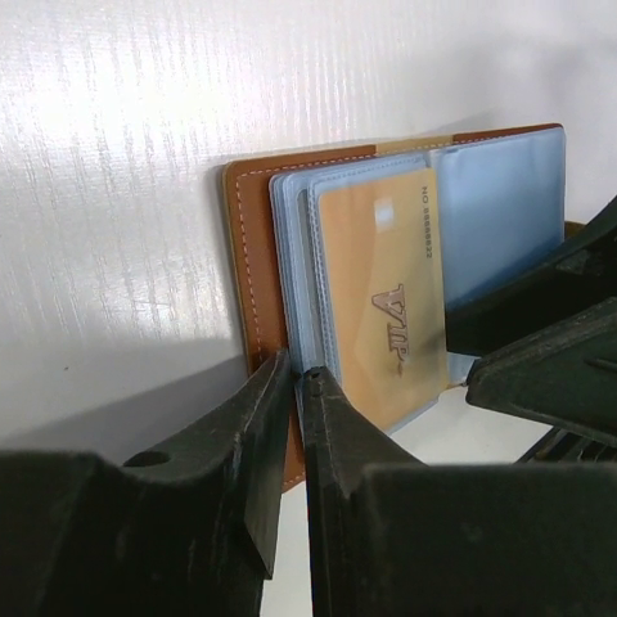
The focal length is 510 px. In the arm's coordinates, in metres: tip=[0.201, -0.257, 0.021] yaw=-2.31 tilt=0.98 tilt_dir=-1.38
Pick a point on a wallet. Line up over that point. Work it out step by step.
Wallet: at (248, 176)
Going straight down, the gripper lands at: (291, 377)
Gap right in the picture: about -0.012 m
Gap up in the picture: about 0.058 m
Picture right, in the arm's axes = (cos(yaw), sin(yaw)) = (cos(-2.31), sin(-2.31)) = (-0.674, -0.739)
Picture up, in the arm's axes = (-sin(yaw), cos(yaw)) = (0.739, -0.674)
Move = gap right * picture right + gap up * picture up = -0.012 * (-0.674, -0.739) + 0.058 * (0.739, -0.674) = (0.051, -0.030) m
Goal = tip + move = (0.201, -0.257) + (0.051, -0.030) = (0.252, -0.287) m
Length of the move = sqrt(0.051^2 + (-0.030)^2) = 0.059 m
Already lined up (within 0.02 m)? 0.059 >= 0.02, so no
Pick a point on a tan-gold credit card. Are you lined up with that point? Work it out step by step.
Tan-gold credit card: at (379, 225)
Going straight down, the gripper lands at: (291, 377)
Gap right in the picture: about 0.031 m
Gap up in the picture: about 0.045 m
Picture right, in the arm's axes = (cos(yaw), sin(yaw)) = (cos(-2.31), sin(-2.31)) = (-0.674, -0.739)
Picture up, in the arm's axes = (-sin(yaw), cos(yaw)) = (0.739, -0.674)
Move = gap right * picture right + gap up * picture up = 0.031 * (-0.674, -0.739) + 0.045 * (0.739, -0.674) = (0.012, -0.053) m
Goal = tip + move = (0.201, -0.257) + (0.012, -0.053) = (0.213, -0.310) m
Length of the move = sqrt(0.012^2 + (-0.053)^2) = 0.054 m
Lined up (within 0.02 m)? 0.054 >= 0.02, so no
